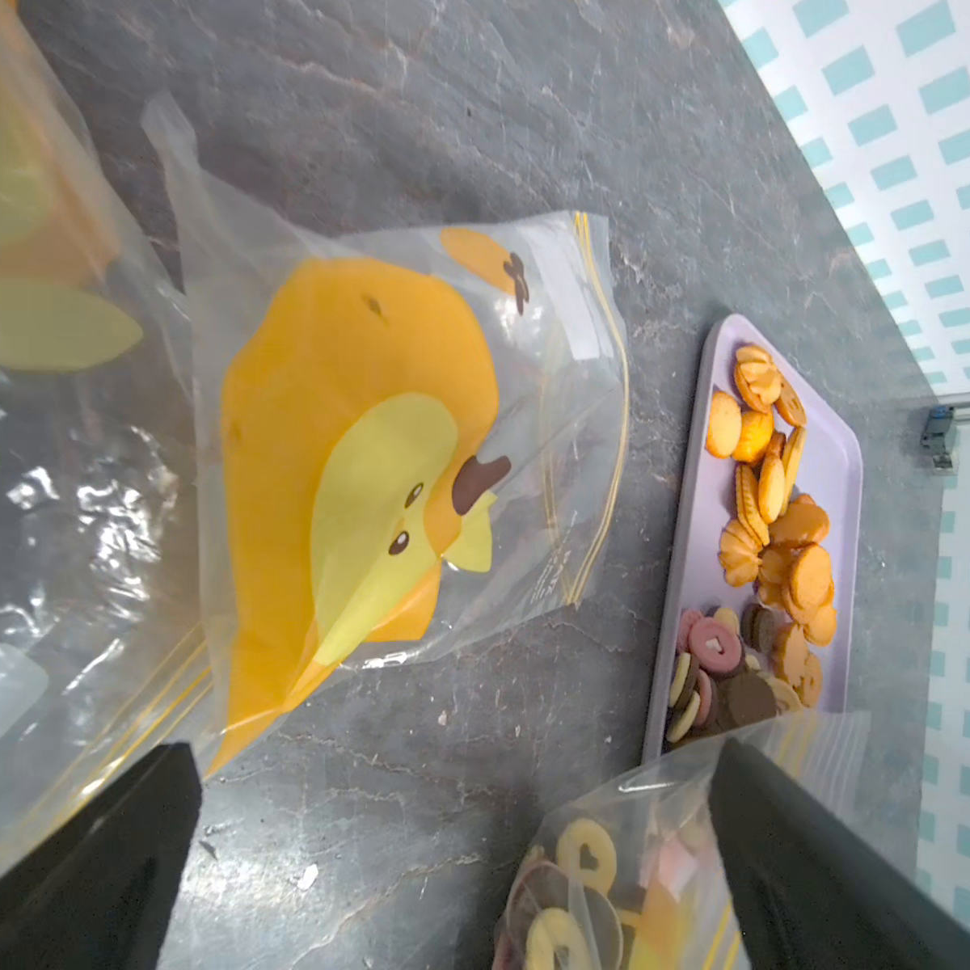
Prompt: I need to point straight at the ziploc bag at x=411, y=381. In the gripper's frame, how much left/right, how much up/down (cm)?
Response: left: 0.8 / up: 5.0

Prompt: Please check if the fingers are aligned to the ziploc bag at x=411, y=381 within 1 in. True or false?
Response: False

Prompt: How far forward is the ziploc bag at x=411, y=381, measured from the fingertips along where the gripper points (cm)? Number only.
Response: 5.2

